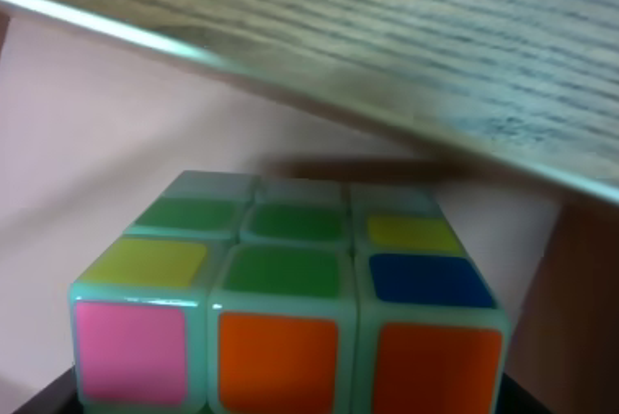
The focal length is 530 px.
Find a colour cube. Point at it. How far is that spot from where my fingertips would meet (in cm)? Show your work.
Where the fingertips would meet: pixel (276, 377), depth: about 9.5 cm
Colour cube: pixel (285, 288), depth: about 6.7 cm
Ahead = object depth - fingertip depth = 6.7 - 9.5 = -2.8 cm
Right of the fingertips: about 0.1 cm
Down from the fingertips: about -2.1 cm
Total distance = sqrt(ahead^2 + right^2 + down^2) = sqrt((-2.8)^2 + 0.1^2 + (-2.1)^2) = 3.5 cm
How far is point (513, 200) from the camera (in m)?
0.152
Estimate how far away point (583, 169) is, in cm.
14.9
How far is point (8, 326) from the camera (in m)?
0.190
